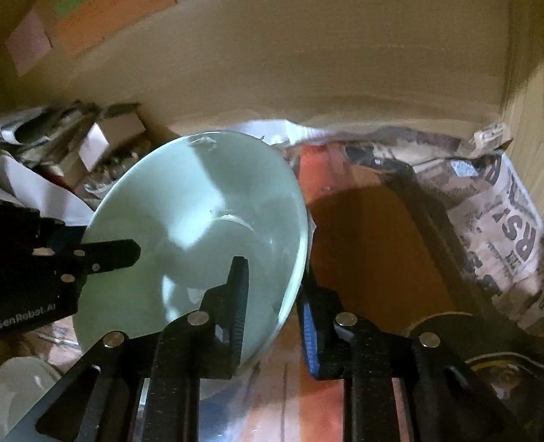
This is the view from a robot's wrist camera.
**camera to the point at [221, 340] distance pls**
Roughly 7.5 cm from the viewpoint.

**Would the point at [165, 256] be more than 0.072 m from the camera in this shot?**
yes

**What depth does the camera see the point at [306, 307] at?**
Roughly 8.9 cm from the viewpoint.

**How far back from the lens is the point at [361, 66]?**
Its depth is about 21.6 cm.

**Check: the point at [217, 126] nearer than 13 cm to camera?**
no

